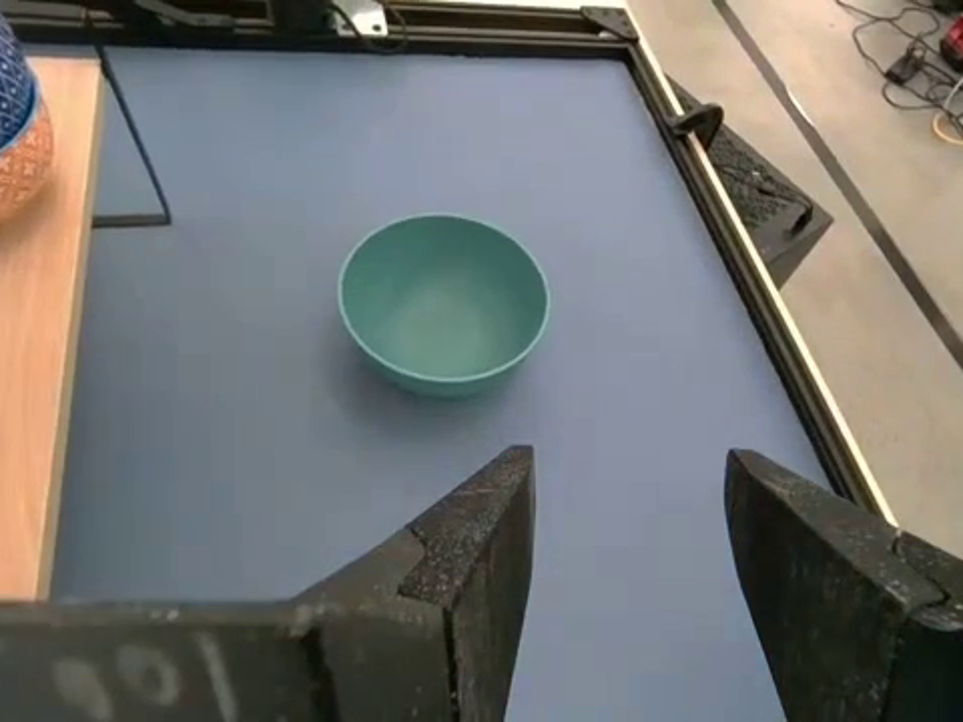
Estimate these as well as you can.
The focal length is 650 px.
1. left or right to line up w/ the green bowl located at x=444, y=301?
left
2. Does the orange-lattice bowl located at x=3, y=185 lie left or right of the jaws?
left
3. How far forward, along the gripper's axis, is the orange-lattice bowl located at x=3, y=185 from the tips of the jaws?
20.9 cm
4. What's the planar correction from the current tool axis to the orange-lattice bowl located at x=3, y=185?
left 27.3 cm / up 2.8 cm
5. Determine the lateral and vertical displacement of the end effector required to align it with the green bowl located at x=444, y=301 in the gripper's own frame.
left 11.5 cm / down 8.3 cm
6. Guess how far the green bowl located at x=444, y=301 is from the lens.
52.9 cm
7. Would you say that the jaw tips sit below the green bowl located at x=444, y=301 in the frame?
yes
